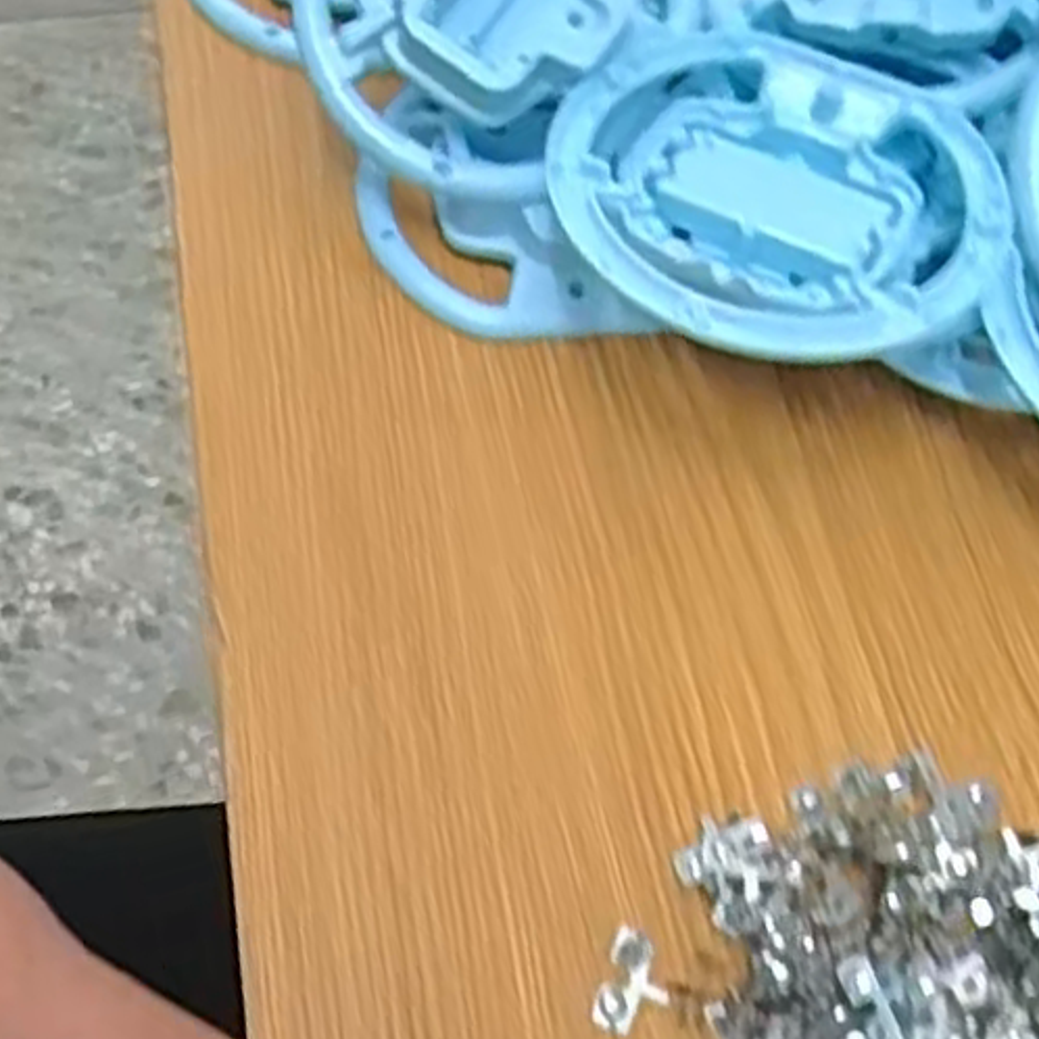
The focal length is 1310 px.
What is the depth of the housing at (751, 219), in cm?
31.5
